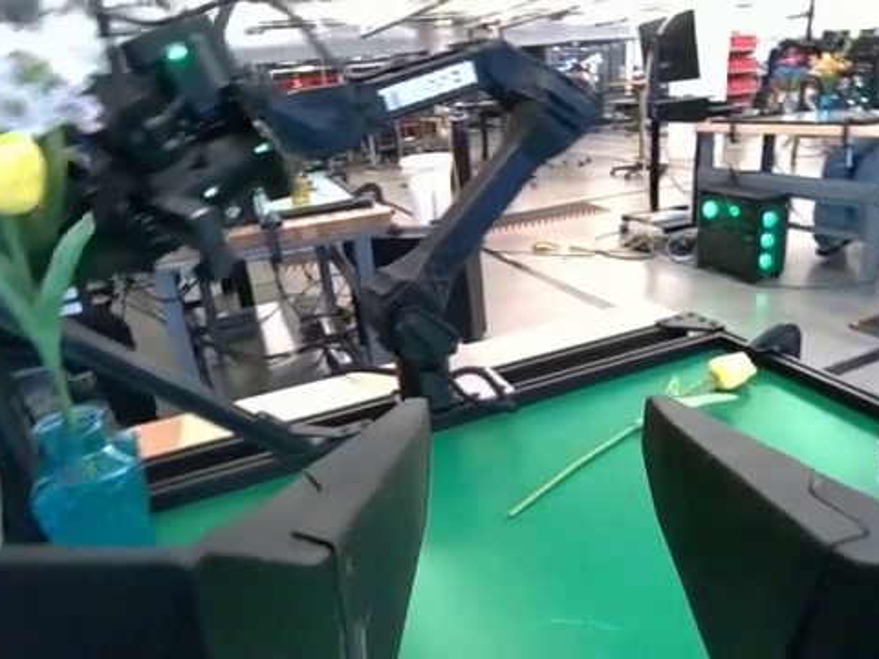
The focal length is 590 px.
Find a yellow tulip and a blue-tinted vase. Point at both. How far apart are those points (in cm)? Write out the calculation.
Yellow tulip: at (4, 163), depth ≈ 33.6 cm
Blue-tinted vase: at (88, 495), depth ≈ 41.5 cm
Offset in the image plane ≈ 21.3 cm
Depth offset = 41.5 - 33.6 = 7.9 cm
Total distance = sqrt(offset in the image plane^2 + depth offset^2) = sqrt(21.3^2 + 7.9^2) = 22.7 cm
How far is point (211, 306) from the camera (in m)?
2.73
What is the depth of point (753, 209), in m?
3.17
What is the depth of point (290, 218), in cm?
183.9
